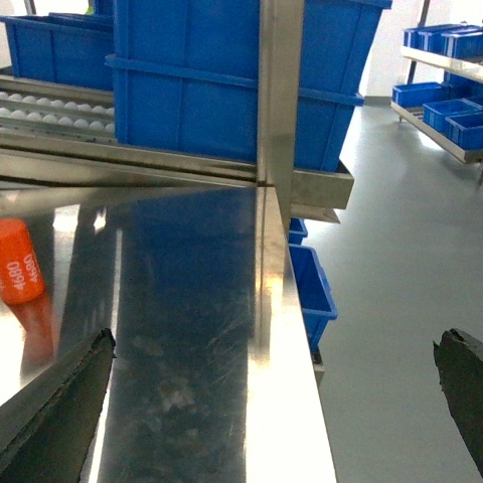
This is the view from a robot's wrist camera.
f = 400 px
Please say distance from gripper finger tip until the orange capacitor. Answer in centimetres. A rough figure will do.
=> 39 centimetres.
